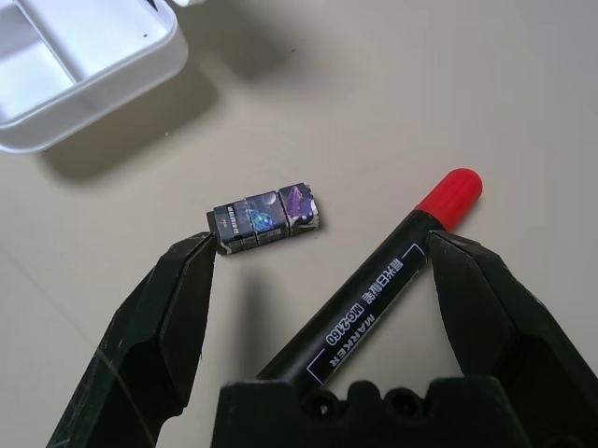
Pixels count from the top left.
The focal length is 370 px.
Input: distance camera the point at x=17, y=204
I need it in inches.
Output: 6.2 in
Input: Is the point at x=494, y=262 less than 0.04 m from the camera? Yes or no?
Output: no
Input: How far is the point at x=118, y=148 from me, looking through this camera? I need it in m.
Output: 0.171 m
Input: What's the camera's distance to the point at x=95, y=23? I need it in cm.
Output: 18.4 cm
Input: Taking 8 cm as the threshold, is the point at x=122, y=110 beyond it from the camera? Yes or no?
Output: yes
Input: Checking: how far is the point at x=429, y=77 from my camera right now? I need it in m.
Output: 0.186 m
